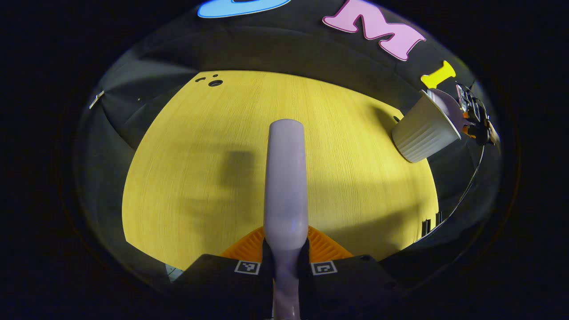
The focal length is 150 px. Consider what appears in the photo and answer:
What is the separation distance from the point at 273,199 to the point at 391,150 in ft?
1.63

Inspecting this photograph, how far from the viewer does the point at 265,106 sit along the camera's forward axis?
1.227ft

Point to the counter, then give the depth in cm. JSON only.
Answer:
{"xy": [186, 169], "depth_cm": 25.1}

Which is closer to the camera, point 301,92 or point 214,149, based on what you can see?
point 214,149

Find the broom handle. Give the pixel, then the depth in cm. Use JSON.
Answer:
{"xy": [286, 178], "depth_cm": 11.8}

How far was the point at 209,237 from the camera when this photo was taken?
0.661 feet

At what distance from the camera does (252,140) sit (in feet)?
1.03

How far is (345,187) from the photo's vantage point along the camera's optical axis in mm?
301

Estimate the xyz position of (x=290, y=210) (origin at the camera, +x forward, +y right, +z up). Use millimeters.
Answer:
(107, 5, -43)

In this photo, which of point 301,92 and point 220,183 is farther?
point 301,92

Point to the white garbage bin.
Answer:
(420, 134)

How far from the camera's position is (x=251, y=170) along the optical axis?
0.28 metres

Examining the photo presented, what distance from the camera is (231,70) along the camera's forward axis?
0.45m

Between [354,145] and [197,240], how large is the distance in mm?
462

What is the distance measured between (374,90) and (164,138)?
33.41 inches

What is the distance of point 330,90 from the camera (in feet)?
1.60

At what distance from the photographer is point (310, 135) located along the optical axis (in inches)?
13.86

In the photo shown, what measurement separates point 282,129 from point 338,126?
0.31m

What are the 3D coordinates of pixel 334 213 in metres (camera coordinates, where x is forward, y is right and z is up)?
(0.270, 0.105, -0.119)

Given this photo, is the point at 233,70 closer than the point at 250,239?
No
